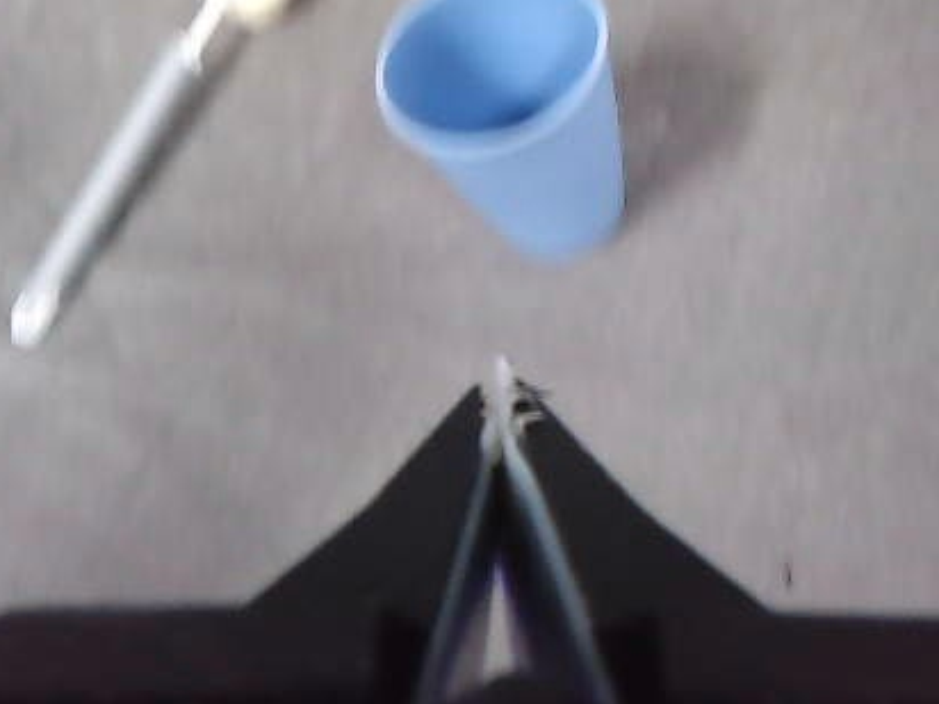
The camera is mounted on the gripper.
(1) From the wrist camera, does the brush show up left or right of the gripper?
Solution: left
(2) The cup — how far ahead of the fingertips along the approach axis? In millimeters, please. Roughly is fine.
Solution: 278
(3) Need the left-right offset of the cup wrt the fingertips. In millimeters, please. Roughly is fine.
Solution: right by 5
